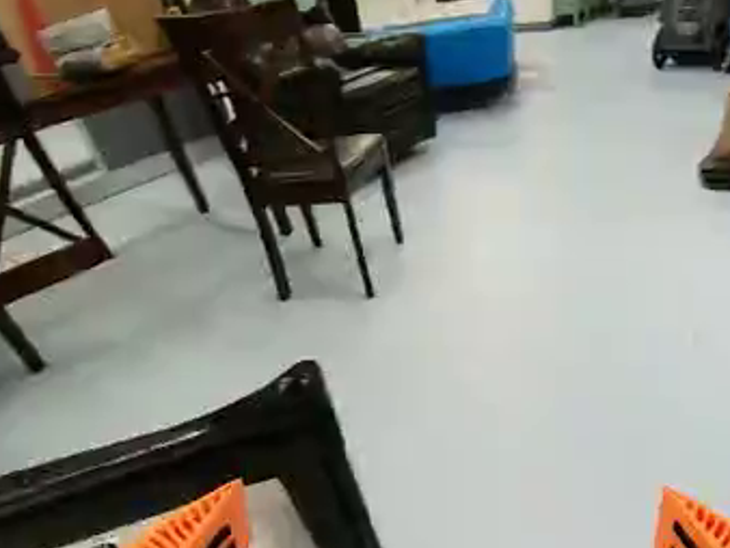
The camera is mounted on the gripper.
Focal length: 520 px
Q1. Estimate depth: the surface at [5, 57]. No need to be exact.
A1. 6 feet

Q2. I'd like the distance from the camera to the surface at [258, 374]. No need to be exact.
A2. 5 feet

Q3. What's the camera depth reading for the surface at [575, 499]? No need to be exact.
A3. 3 feet

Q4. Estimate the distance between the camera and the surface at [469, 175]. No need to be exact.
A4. 9 feet

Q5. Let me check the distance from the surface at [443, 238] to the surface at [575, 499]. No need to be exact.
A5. 5 feet

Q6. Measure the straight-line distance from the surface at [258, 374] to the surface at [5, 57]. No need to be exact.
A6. 4 feet

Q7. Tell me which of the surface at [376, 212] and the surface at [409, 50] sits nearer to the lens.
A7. the surface at [376, 212]

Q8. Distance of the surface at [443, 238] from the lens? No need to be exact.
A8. 7 feet

